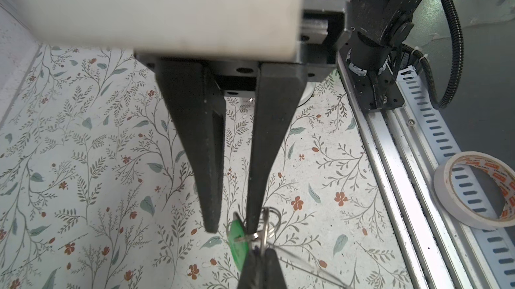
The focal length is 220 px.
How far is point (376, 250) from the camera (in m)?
0.29
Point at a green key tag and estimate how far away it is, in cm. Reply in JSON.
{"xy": [237, 229], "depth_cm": 12.4}
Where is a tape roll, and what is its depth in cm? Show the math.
Location: (510, 184)
Opposite edges: (456, 218), (508, 166)
Size in the image = √((508 - 456)² + (218 - 166)²) = 74 px
Real size ≈ 9.3 cm
Depth = focal length × real size / size in the image = 220 × 9.3 / 74 = 27.6 cm
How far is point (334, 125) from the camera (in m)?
0.38
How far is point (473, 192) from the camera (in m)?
0.30
